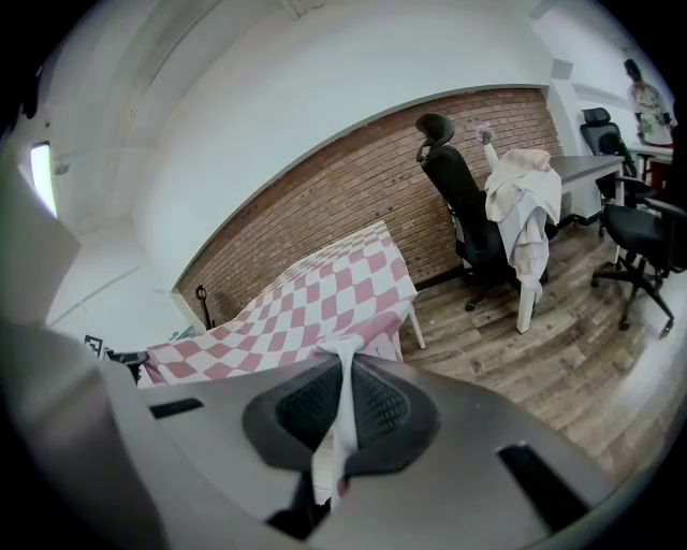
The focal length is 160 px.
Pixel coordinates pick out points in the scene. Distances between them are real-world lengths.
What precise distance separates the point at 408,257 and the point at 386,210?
1.458 ft

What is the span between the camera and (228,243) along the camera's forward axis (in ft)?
5.272

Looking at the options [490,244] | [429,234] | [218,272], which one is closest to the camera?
[490,244]

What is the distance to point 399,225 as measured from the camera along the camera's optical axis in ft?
4.131

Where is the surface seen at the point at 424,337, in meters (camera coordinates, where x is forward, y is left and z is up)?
(1.021, -0.540, -0.421)

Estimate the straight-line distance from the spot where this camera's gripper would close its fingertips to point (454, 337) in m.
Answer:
1.103

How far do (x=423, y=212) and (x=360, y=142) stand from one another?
0.735 m

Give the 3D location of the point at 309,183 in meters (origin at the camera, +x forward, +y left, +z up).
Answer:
(1.223, 0.301, 0.774)

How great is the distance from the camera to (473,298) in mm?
1002

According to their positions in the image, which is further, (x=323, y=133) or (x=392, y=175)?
(x=392, y=175)

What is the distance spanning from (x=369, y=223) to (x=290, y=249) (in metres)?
0.783

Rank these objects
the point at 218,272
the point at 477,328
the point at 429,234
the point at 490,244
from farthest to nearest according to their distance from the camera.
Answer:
the point at 218,272, the point at 429,234, the point at 477,328, the point at 490,244

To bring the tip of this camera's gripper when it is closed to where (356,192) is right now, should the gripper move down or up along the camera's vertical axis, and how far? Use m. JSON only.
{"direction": "up", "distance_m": 0.718}

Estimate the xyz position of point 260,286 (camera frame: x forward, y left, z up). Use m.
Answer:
(1.777, 1.004, -0.112)

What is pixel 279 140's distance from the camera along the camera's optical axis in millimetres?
971

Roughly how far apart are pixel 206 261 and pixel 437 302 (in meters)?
2.717

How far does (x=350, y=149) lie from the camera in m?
1.067

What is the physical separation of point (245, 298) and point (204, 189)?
1.356 meters

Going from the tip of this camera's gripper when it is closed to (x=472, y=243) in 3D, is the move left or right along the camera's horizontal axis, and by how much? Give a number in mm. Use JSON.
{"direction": "right", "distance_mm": 740}

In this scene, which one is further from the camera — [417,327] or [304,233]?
[304,233]

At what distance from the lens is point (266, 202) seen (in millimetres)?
1342

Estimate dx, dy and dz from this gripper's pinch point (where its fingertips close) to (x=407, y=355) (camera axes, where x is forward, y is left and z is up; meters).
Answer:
(0.864, -0.408, -0.460)

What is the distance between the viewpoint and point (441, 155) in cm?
55.5

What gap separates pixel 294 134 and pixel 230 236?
1254 mm

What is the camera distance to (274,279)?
1.702m

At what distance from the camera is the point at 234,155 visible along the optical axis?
103.9 cm

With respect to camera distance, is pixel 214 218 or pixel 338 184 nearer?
pixel 338 184
